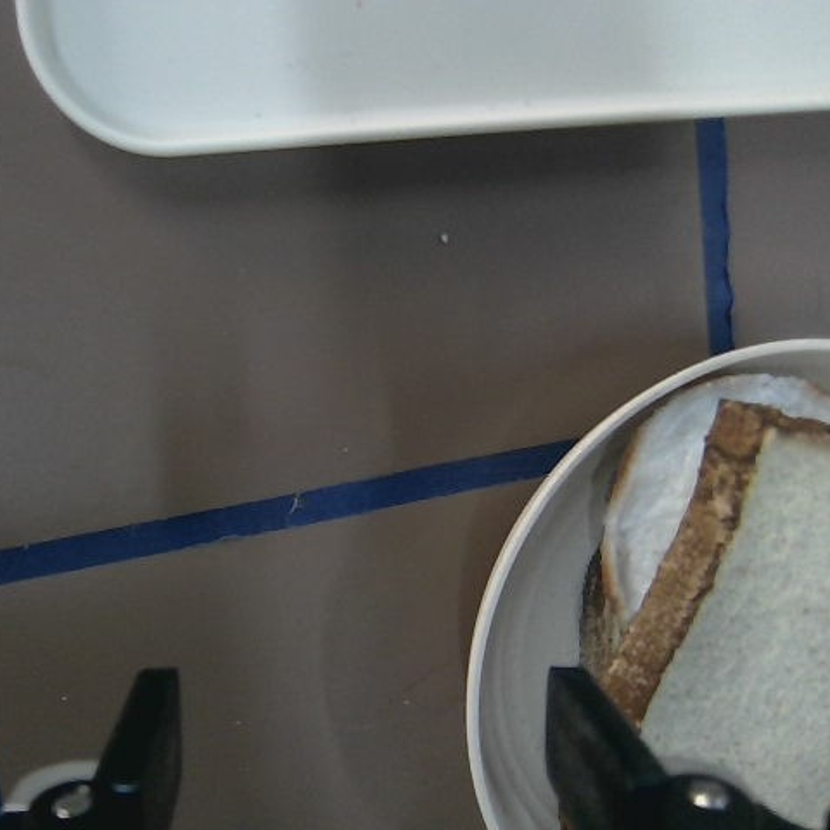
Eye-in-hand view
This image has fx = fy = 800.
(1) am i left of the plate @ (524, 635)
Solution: Yes.
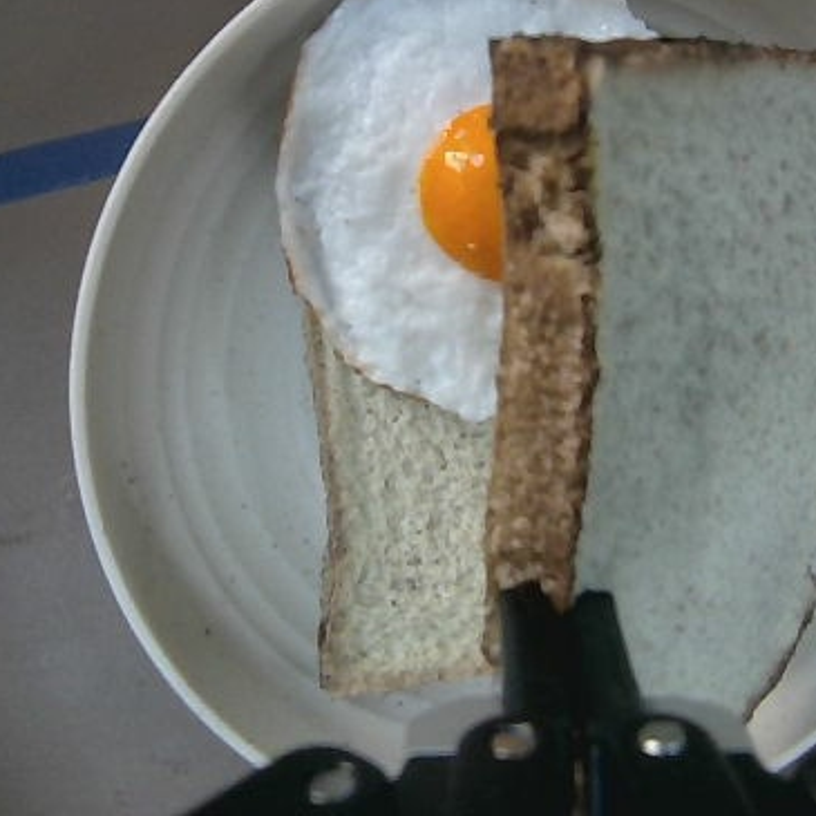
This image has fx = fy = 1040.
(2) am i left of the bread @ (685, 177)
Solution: Yes.
